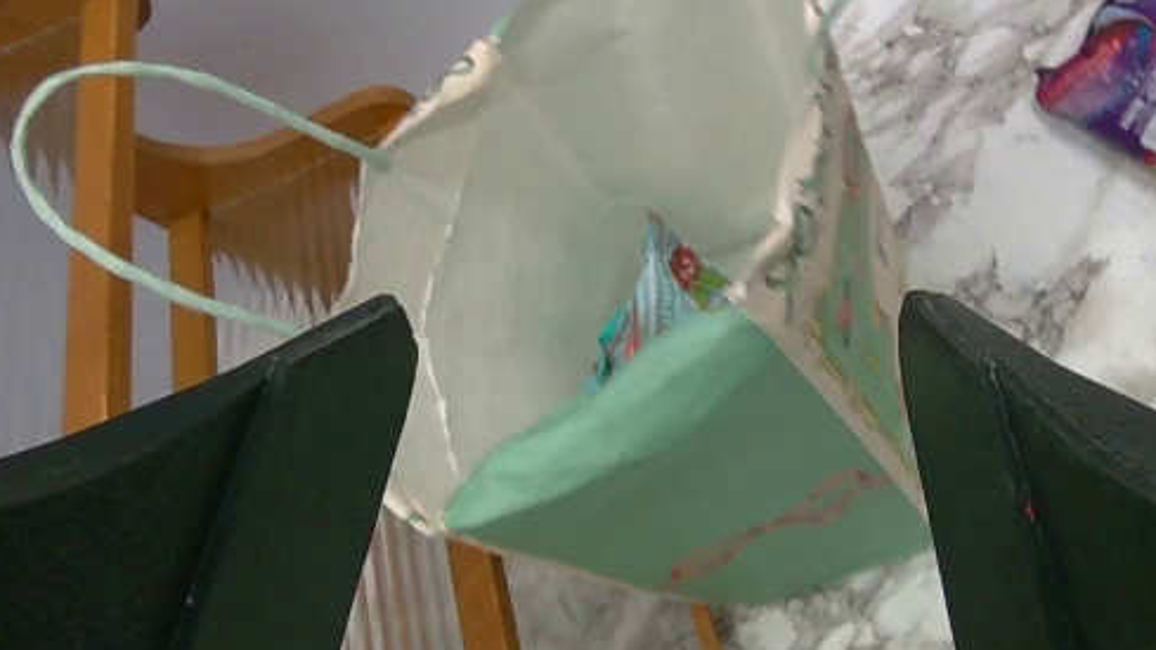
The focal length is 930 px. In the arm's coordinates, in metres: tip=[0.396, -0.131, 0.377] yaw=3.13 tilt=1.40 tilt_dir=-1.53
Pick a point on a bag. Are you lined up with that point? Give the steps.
Bag: at (660, 79)
Where the gripper would land if it went straight down: (908, 581)
Gap right in the picture ≈ -0.064 m
Gap up in the picture ≈ 0.188 m
Picture right, in the arm's axes = (cos(yaw), sin(yaw)) = (cos(3.13), sin(3.13)) = (-1.000, 0.012)
Picture up, in the arm's axes = (-sin(yaw), cos(yaw)) = (-0.012, -1.000)
Move = gap right × picture right + gap up × picture up = -0.064 × (-1.000, 0.012) + 0.188 × (-0.012, -1.000) = (0.062, -0.189) m
Goal = tip + move = (0.396, -0.131) + (0.062, -0.189) = (0.458, -0.320) m
Length of the move = √(0.062² + (-0.189)²) = 0.199 m
Lined up (within 0.02 m)? 0.199 ≥ 0.02, so no
